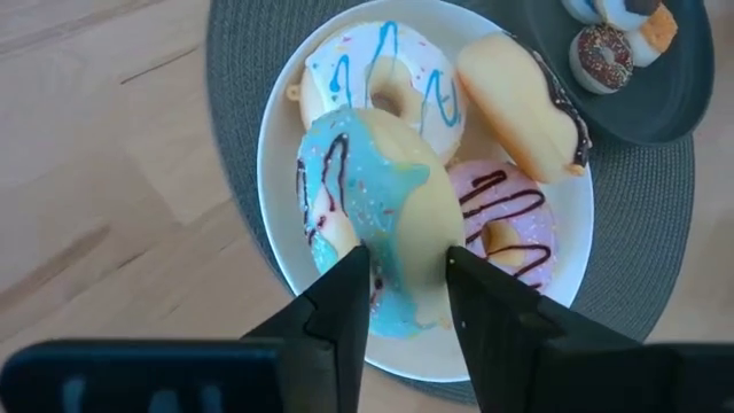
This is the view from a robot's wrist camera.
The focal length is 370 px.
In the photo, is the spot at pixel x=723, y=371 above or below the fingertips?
below
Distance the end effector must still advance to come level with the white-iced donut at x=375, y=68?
0.087 m
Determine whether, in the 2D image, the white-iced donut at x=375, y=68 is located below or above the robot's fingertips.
above
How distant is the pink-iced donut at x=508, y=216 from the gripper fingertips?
0.102 m
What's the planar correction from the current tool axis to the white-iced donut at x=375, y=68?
0.007 m to the left, 0.056 m up
